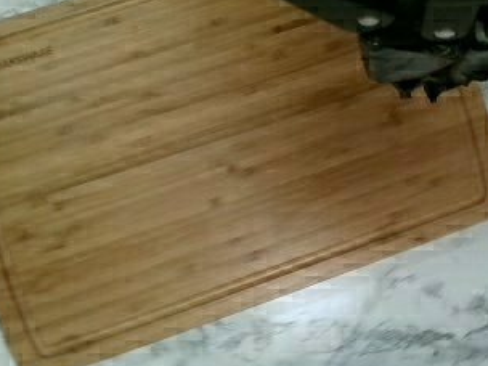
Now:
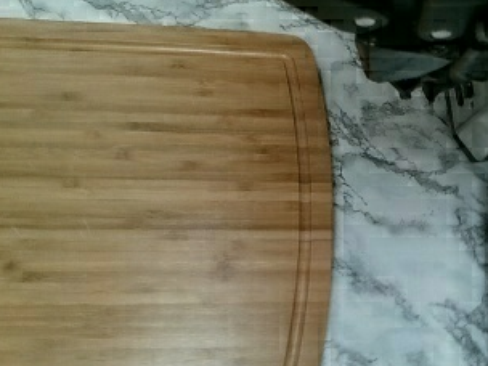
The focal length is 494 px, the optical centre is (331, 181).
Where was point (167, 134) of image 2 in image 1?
[305, 27]
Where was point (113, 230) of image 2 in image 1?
[296, 115]
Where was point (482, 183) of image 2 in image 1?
out of view
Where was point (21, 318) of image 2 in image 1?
[257, 203]
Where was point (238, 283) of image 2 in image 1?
[410, 124]
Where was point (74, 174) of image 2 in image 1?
[248, 82]
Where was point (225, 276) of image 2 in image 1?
[398, 122]
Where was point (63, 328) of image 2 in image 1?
[291, 199]
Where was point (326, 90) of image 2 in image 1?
out of view
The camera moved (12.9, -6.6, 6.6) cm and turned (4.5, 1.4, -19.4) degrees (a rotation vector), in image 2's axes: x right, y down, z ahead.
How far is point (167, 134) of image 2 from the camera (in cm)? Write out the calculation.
Match in image 1: (305, 27)
Lens distortion: small
With the camera's turn undone = (305, 27) rotated by (-4.5, -1.4, 19.4) degrees = (339, 66)
Shift in x = 339 − 167 = 172 px
Pixels from centre = 339 − 331 = 8 px
Depth = (focal length × move right − pixels from centre × move ahead) / shift = (494 × 12.9 − 8 × 6.6) / 172 = (6372.6 − 52.8) / 172 = 6319.8 / 172 = 36.7 cm
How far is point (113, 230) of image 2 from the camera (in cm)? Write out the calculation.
Match in image 1: (296, 115)
Lens distortion: small
With the camera's turn undone = (296, 115) rotated by (-4.5, -1.4, 19.4) degrees = (302, 144)
Shift in x = 302 − 113 = 189 px
Pixels from centre = 302 − 331 = -29 px
Depth = (focal length × move right − pixels from centre × move ahead) / shift = (494 × 12.9 − (-29) × 6.6) / 189 = (6372.6 − (-191.4)) / 189 = 6564 / 189 = 34.7 cm
